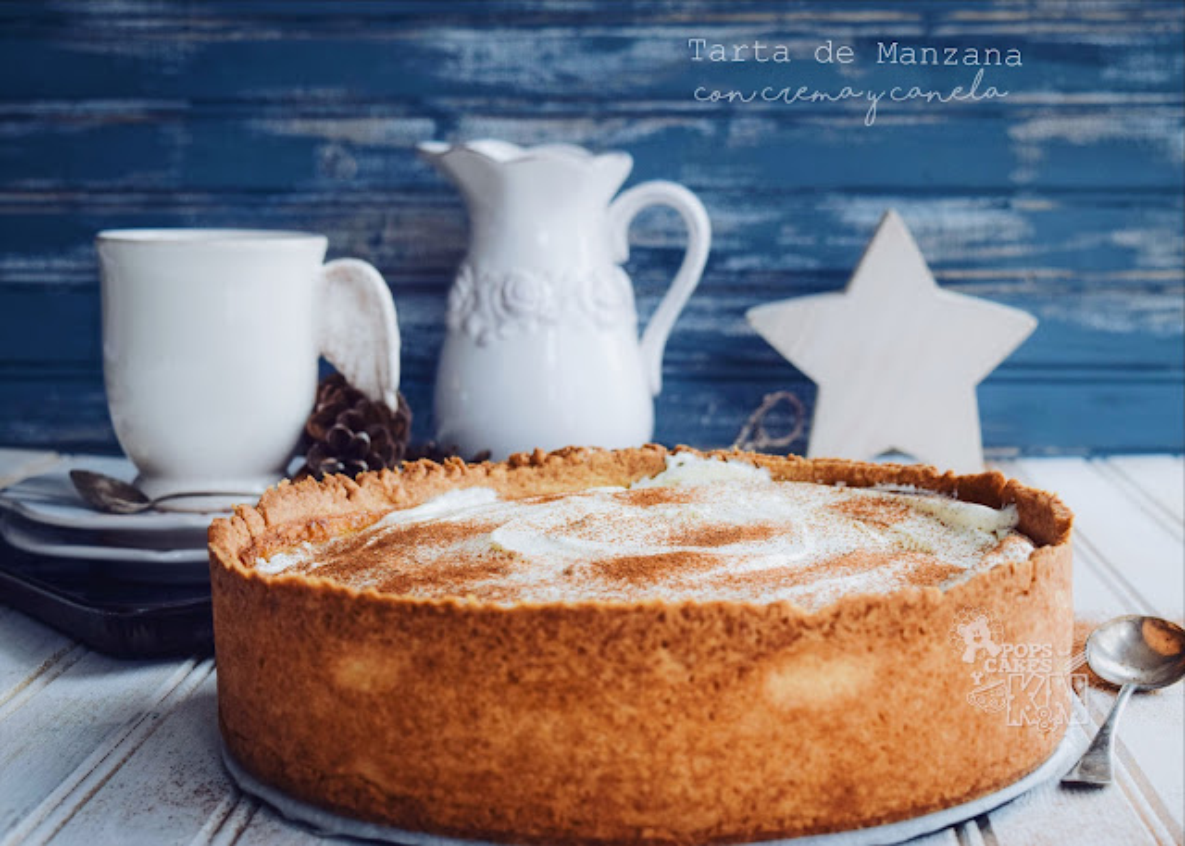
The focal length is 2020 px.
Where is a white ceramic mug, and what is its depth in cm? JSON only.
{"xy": [230, 348], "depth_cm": 95.1}
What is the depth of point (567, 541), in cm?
77.3
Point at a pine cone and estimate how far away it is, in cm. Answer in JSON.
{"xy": [352, 432], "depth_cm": 101.3}
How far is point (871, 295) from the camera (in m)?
1.117
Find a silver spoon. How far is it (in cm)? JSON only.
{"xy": [128, 493], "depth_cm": 94.4}
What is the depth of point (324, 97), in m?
1.151
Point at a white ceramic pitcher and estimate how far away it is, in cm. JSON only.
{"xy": [552, 300], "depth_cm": 104.0}
